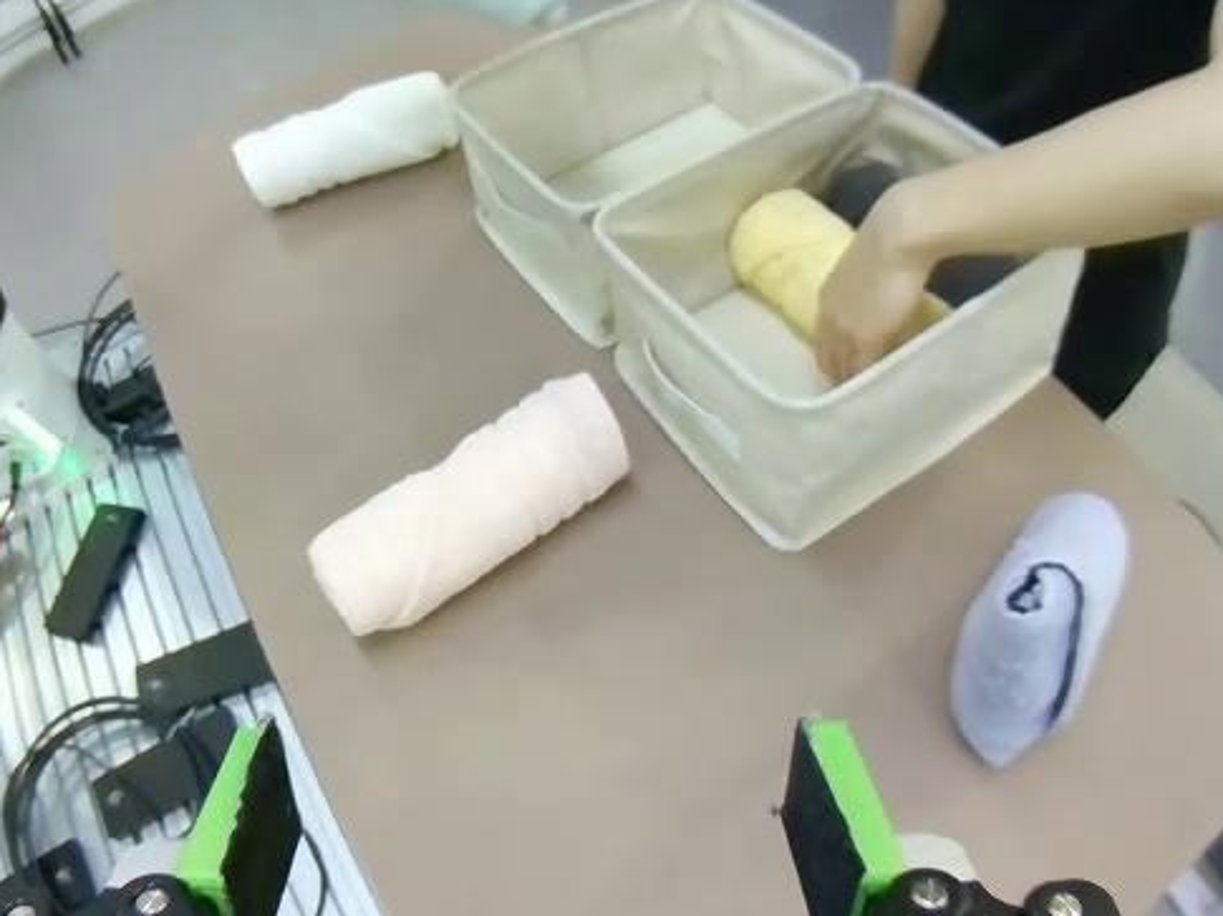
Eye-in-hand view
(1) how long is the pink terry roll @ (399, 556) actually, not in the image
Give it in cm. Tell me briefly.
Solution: Roughly 21.4 cm at its longest.
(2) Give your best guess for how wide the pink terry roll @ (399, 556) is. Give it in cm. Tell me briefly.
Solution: roughly 7.3 cm
